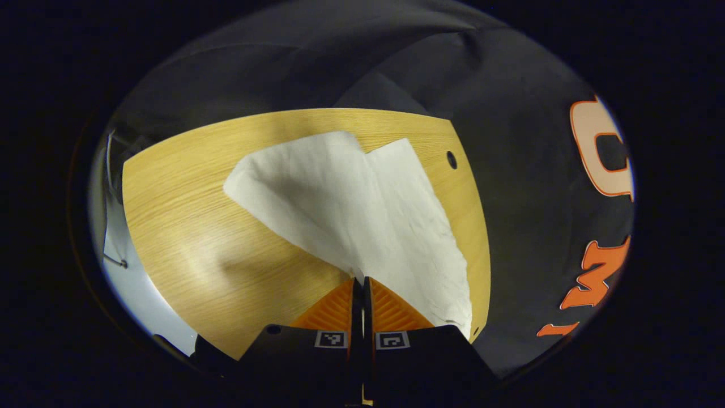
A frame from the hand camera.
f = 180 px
(1) between the point at column 413, row 316 and the point at column 208, row 238 which is further from camera
Reply in plain English.
Solution: Given the point at column 413, row 316 and the point at column 208, row 238, the farther one from the lens is the point at column 208, row 238.
(2) How far from the camera would you say the point at column 322, row 321 is? [meters] Reply in plain English.
Solution: Measured from the camera, the point at column 322, row 321 is 0.075 metres away.
(3) So how far away from us is the point at column 348, row 314 in this picture? [meters] Reply in plain English.
Solution: From where the picture was taken, the point at column 348, row 314 is about 0.084 metres away.
(4) Judge whether the point at column 428, row 325 lies more than 0.12 metres away from the camera. True or false?
Solution: false
(5) quick q: the point at column 395, row 333 under 0.04 metres from the cam? True or false?
Solution: false
(6) what depth is the point at column 307, row 315 at
[meters] Reply in plain English.
Solution: The distance from the camera to the point at column 307, row 315 is 0.080 metres.
(7) Using depth, how far is the point at column 428, row 325 from the point at column 348, row 314? [meters] Reply in plain English.
Solution: distance from the point at column 428, row 325 to the point at column 348, row 314 is roughly 0.044 metres
